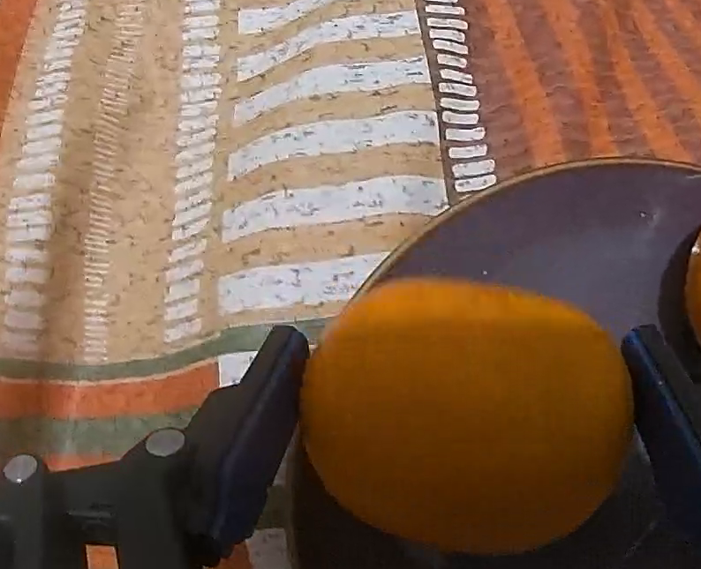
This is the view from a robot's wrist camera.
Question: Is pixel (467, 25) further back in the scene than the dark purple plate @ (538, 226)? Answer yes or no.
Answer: Yes

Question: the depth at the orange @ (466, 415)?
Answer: Depth: 8.4 cm.

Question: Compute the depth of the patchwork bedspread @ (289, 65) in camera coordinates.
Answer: 19.0 cm or so.

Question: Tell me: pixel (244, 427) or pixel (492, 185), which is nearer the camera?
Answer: Closer: pixel (244, 427)

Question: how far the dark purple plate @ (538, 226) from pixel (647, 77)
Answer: My estimate is 9.3 cm.

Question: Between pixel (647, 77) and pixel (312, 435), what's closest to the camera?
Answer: Pixel (312, 435) is closer to the camera.

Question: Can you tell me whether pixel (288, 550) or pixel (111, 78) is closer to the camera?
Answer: Looks like pixel (288, 550).

